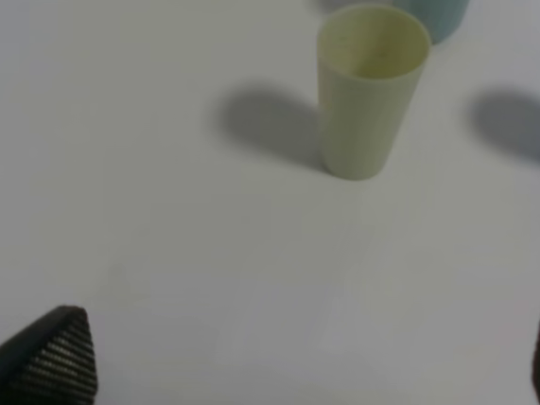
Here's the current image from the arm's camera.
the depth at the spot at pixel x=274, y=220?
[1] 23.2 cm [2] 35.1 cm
2
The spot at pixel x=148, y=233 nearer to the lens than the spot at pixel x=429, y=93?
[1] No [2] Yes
2
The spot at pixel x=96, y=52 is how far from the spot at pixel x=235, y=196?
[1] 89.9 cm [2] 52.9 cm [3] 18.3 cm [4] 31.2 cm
3
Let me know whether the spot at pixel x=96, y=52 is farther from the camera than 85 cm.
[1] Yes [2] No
2
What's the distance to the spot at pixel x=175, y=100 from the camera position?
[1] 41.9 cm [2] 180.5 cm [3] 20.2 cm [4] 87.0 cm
1
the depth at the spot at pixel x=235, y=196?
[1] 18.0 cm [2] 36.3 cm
2
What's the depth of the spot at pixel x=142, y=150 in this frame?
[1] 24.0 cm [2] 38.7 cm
2
